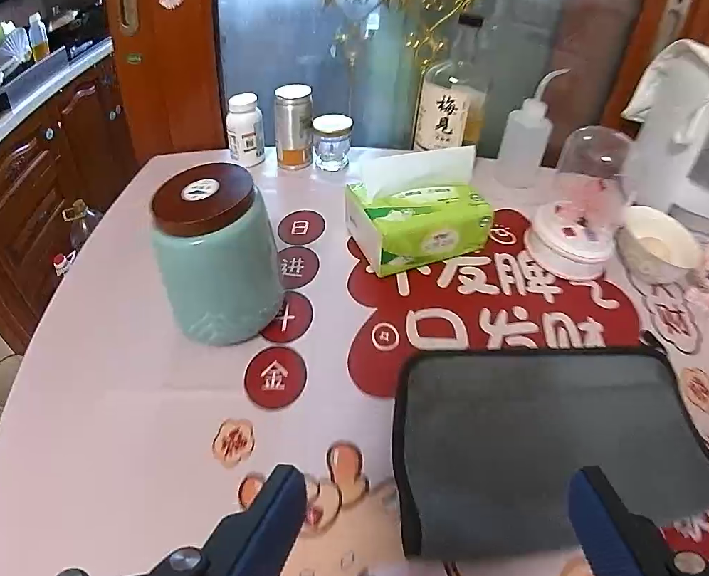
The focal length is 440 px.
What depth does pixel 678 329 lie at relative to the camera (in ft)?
1.364

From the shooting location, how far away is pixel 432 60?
56.8cm

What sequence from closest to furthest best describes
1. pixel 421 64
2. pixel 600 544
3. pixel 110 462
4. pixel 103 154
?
1. pixel 600 544
2. pixel 110 462
3. pixel 421 64
4. pixel 103 154

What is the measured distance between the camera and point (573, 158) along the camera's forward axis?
1.302 ft

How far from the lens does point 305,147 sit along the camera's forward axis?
0.590m

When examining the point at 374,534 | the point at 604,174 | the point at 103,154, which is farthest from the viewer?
the point at 103,154

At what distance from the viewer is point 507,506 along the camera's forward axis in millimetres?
272

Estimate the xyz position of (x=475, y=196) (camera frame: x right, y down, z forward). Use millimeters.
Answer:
(126, -102, 454)

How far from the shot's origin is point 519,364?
14.62 inches

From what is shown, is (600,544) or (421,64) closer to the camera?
(600,544)

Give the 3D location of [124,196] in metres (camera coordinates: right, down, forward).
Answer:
(-0.349, -0.148, 0.588)

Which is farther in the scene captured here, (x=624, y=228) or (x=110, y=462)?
(x=624, y=228)

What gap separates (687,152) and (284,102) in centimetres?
52.9

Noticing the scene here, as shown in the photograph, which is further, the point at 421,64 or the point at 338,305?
the point at 421,64

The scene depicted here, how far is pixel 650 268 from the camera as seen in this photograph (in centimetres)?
43.2

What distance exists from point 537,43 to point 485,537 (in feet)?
2.078

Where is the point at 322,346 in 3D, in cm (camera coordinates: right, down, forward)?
(-2.9, 5.2, 39.8)

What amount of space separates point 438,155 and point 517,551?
1.217ft

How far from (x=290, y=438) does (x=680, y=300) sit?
49.4cm

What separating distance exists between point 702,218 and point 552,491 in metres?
0.479

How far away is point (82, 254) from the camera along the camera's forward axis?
1.652ft

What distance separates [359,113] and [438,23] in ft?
0.604

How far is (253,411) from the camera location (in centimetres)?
35.2
